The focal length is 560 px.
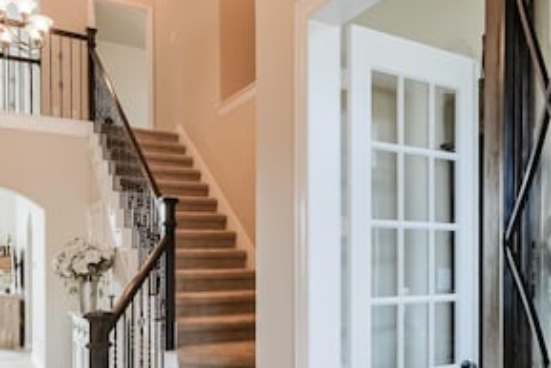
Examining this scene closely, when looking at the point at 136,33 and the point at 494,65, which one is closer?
the point at 494,65

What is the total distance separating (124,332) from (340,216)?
2.01 meters

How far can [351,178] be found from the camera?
233 centimetres

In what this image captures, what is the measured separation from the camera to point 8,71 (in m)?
8.55

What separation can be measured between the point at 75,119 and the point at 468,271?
6295 mm

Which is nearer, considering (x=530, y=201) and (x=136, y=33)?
(x=530, y=201)

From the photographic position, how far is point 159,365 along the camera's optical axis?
12.5 ft

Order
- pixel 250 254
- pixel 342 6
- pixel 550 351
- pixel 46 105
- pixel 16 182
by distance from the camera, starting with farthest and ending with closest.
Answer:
pixel 46 105 > pixel 16 182 > pixel 250 254 > pixel 342 6 > pixel 550 351

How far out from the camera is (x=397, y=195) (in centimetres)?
249

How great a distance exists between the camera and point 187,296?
14.6ft

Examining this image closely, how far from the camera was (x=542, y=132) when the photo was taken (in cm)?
88

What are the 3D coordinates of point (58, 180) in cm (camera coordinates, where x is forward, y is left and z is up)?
(684, 255, 1)

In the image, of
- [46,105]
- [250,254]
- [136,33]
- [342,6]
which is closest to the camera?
[342,6]

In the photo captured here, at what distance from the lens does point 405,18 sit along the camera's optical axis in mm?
3071

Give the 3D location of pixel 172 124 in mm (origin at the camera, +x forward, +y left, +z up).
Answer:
(7866, 1371, 754)

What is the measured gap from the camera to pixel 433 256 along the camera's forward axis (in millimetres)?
2554

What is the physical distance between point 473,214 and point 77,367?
4308mm

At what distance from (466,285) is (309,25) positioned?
1.36 m

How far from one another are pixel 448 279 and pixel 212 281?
269cm

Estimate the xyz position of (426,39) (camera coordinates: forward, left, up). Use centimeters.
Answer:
(309, -81, 75)

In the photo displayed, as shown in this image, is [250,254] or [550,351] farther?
[250,254]

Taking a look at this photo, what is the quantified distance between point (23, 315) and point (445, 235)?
29.3ft

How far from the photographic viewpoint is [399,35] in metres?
3.08
